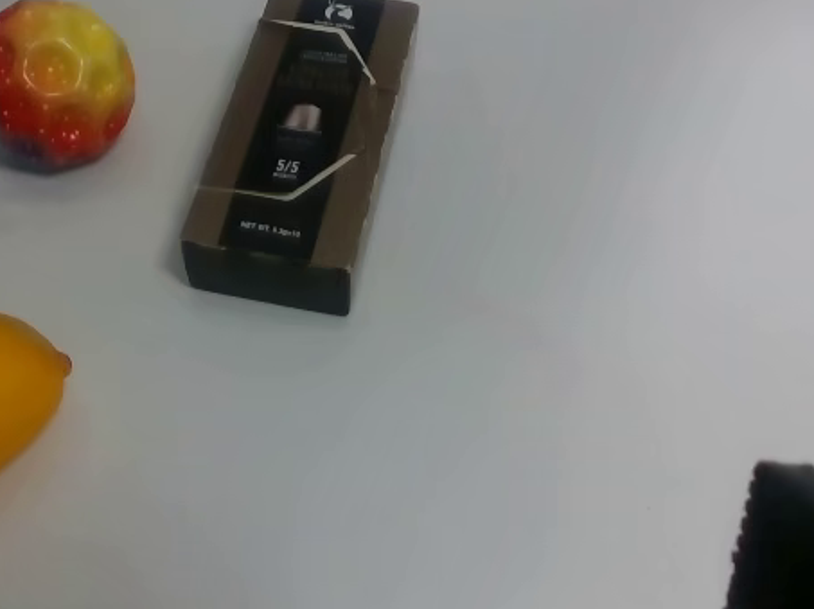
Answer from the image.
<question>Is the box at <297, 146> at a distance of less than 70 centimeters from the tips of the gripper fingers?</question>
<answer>yes</answer>
